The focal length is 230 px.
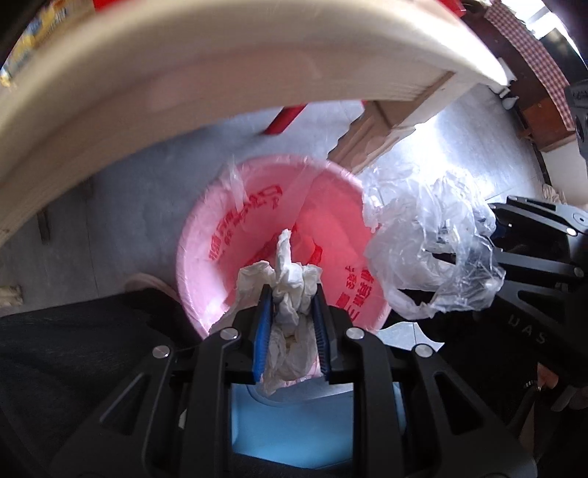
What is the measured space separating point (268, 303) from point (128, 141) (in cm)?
14.7

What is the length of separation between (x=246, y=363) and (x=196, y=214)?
190 millimetres

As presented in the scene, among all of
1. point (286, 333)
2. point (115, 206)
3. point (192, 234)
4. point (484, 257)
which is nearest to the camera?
point (484, 257)

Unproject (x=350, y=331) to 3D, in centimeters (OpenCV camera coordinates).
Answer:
(2.1, 3.6, 7.9)

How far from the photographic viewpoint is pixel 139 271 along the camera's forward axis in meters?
0.44

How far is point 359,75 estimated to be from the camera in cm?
13.2

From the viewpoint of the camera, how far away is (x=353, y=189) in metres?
0.27

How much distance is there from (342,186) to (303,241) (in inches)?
8.80

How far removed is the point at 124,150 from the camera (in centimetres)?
12.8

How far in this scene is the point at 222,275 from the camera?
1.112 ft

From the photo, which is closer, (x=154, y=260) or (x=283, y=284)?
(x=283, y=284)

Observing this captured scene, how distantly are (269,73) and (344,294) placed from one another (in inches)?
12.49

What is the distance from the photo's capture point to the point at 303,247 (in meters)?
0.49

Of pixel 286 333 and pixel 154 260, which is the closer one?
pixel 286 333

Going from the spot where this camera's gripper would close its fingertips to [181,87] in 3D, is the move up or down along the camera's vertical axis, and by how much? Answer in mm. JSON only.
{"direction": "up", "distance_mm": 113}

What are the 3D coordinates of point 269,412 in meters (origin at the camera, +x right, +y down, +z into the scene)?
(-0.036, 0.262, 0.261)

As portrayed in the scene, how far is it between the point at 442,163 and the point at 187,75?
85.6cm

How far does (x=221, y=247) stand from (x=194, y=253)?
0.283ft

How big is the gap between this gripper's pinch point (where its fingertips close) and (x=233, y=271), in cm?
30.4

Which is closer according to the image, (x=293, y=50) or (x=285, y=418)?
(x=293, y=50)

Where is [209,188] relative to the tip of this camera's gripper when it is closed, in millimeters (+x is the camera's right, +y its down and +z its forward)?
(-90, -86, 96)

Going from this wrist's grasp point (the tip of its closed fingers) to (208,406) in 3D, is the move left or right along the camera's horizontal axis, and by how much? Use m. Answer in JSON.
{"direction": "left", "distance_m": 0.022}

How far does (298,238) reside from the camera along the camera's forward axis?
1.599 ft

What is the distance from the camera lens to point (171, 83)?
3.23 inches

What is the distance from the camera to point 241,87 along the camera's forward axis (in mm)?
113

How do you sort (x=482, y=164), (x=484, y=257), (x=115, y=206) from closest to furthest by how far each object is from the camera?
(x=484, y=257) < (x=115, y=206) < (x=482, y=164)

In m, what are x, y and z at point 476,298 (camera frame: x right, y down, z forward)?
(0.075, 0.026, 0.068)
